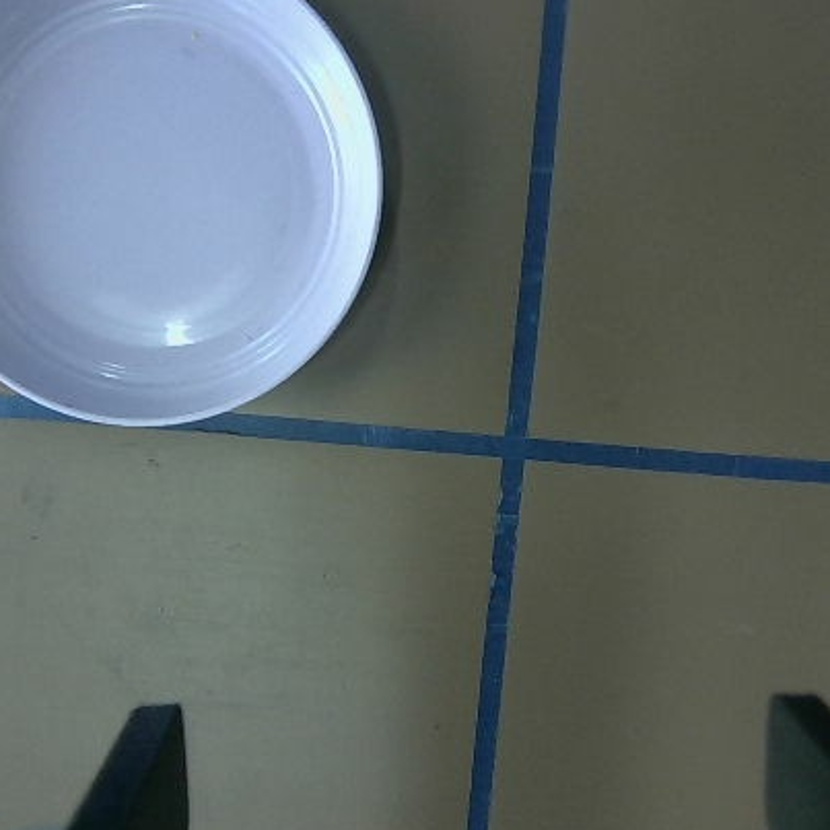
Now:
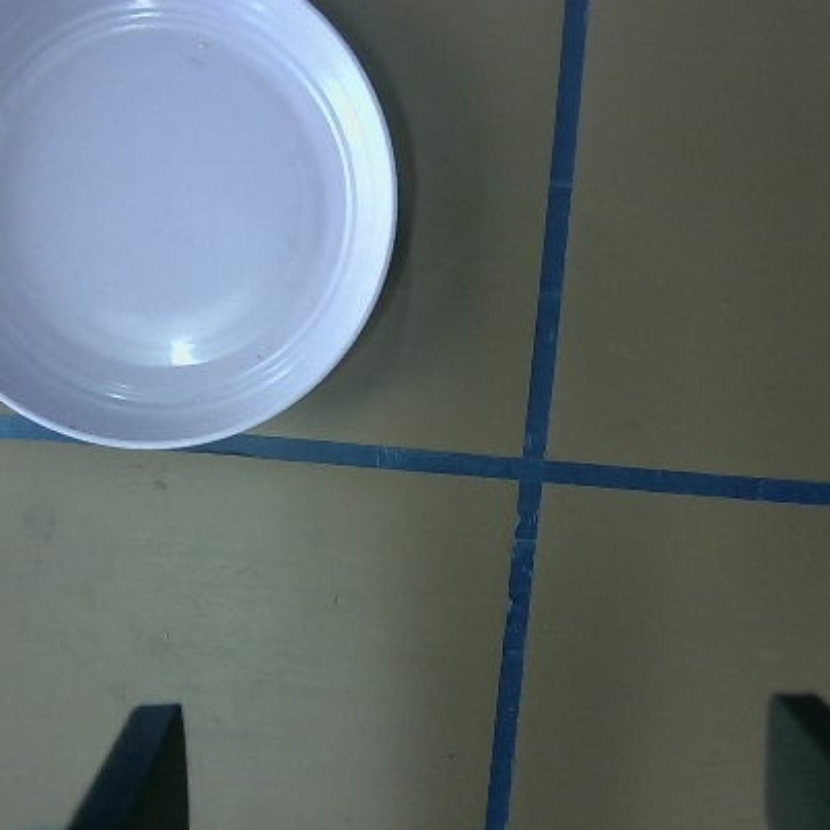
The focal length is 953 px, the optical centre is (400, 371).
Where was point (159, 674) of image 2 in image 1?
[154, 648]
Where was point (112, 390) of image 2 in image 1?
[106, 370]
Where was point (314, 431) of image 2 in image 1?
[302, 409]
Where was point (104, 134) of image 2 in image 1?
[98, 122]
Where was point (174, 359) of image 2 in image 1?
[168, 340]
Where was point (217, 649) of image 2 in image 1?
[209, 623]
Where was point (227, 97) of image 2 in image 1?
[218, 86]
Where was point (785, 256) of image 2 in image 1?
[759, 239]
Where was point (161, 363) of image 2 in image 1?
[155, 344]
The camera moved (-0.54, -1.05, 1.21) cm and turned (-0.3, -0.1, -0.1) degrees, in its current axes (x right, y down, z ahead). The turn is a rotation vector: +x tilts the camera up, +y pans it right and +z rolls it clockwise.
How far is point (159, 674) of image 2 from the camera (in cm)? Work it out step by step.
Match in image 1: (154, 648)
Lens distortion: small
With the camera's turn undone = (154, 648) rotated by (0.3, 0.1, 0.1) degrees = (156, 642)
Shift in y = 642 - 674 = -32 px
Pixels from centre = 642 - 371 = 271 px
Depth = (focal length · move down - pixels from centre · move ahead) / shift = (953 · (-1.05) - 271 · 1.21) / (-32) = (-1000.65 - 327.91) / (-32) = -1328.56 / (-32) = 41.5 cm
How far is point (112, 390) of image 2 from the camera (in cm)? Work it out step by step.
Match in image 1: (106, 370)
Lens distortion: small
With the camera's turn undone = (106, 370) rotated by (0.3, 0.1, 0.1) degrees = (108, 365)
Shift in y = 365 - 390 = -25 px
Pixels from centre = 365 - 371 = -6 px
Depth = (focal length · move down - pixels from centre · move ahead) / shift = (953 · (-1.05) - (-6) · 1.21) / (-25) = (-1000.65 - (-7.26)) / (-25) = -993.39 / (-25) = 39.7 cm
